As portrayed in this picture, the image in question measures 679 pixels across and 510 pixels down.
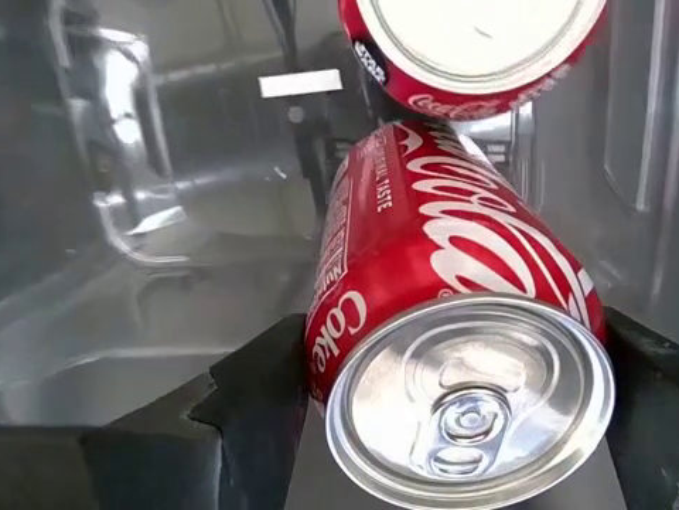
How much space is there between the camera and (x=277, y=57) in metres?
0.229

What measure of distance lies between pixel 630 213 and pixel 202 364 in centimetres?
25.6

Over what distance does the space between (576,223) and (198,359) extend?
9.05 inches

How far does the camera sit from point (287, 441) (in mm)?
87

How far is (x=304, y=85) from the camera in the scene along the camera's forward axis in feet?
0.756

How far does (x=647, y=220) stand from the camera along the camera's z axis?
0.223 metres

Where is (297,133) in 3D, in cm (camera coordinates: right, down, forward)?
(-2.0, -6.1, 23.8)

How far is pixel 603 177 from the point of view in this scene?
0.221 metres

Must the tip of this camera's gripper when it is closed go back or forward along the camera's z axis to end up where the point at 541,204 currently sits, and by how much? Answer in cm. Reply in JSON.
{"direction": "forward", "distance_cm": 12.2}

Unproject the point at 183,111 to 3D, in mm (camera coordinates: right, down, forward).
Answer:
(-79, -73, 244)

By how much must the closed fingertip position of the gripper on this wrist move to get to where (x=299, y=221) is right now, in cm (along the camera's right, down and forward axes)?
(-4.3, -3.7, 14.5)

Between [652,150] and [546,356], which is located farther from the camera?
[652,150]

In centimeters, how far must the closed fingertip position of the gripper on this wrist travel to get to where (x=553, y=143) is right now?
16.0

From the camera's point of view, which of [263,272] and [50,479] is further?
[263,272]

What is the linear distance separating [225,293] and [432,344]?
8.25 inches

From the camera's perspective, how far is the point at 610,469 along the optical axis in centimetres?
7.5

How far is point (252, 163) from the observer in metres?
0.246

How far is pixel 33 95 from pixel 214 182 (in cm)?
10.2

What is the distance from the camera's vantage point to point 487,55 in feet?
0.344

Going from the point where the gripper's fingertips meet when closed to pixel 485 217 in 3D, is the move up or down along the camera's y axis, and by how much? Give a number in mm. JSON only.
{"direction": "up", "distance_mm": 27}

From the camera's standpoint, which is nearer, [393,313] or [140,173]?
[393,313]

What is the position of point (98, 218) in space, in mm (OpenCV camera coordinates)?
(-133, -20, 270)

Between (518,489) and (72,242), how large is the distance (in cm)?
26.9

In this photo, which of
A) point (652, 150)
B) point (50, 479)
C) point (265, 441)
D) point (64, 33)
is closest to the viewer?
point (50, 479)

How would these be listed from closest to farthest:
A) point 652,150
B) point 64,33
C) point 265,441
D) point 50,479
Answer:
point 50,479
point 265,441
point 652,150
point 64,33

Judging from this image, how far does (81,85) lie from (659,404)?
27.9 cm

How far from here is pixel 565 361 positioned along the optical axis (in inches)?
3.14
